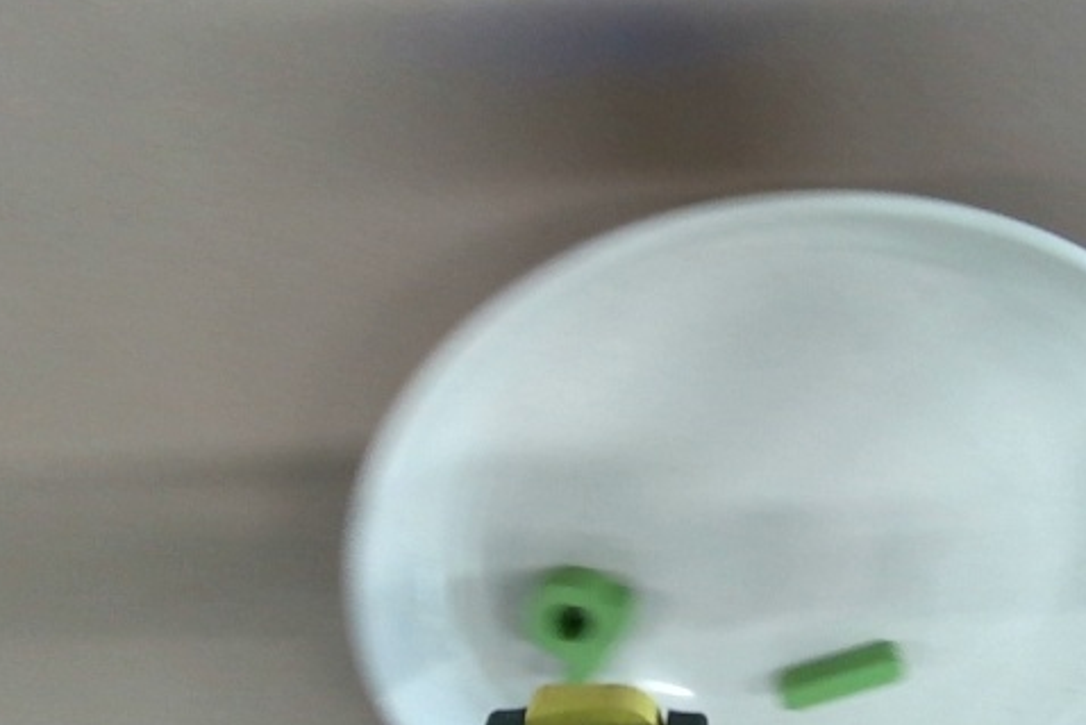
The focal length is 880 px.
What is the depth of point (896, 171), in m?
0.170
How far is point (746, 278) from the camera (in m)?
0.174
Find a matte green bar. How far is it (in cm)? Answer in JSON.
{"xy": [869, 667], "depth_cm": 21.7}
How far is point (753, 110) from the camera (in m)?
0.166
